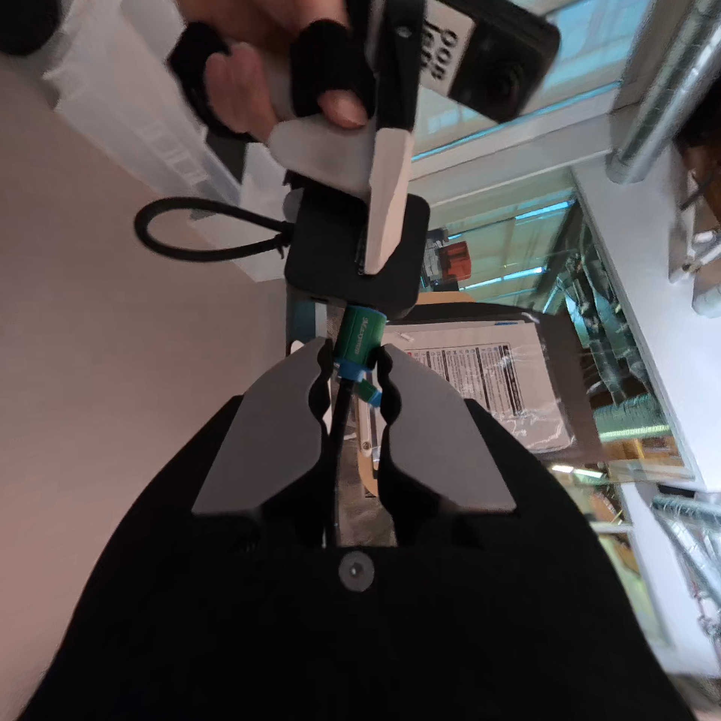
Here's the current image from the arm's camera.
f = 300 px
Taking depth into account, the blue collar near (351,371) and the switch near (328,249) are 0.055 metres apart.
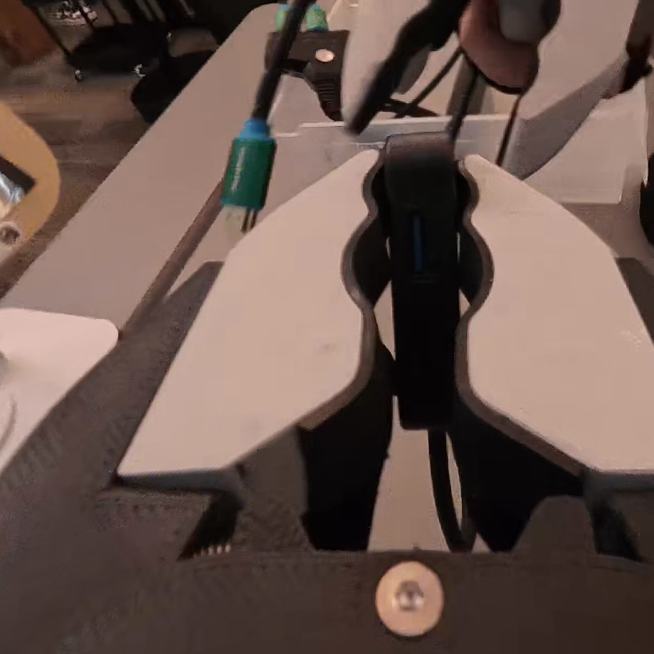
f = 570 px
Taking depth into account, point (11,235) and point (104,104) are 2.237 metres apart.
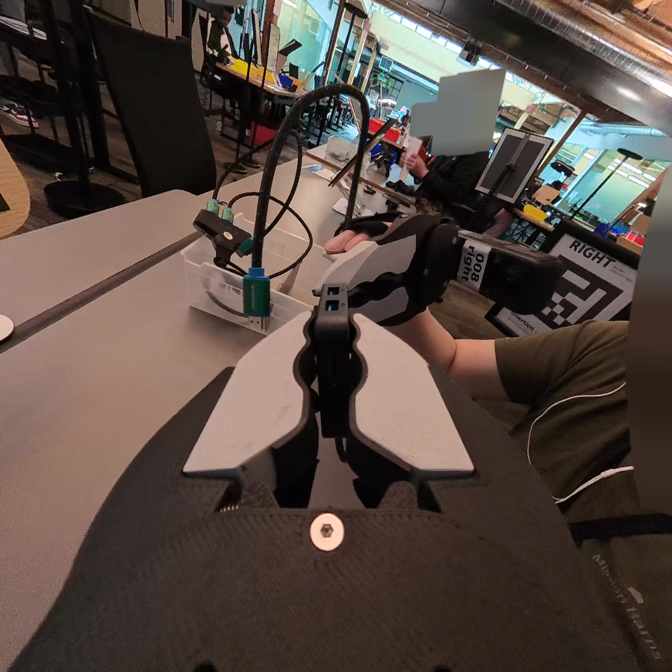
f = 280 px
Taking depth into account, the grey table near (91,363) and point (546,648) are 0.451 metres apart.
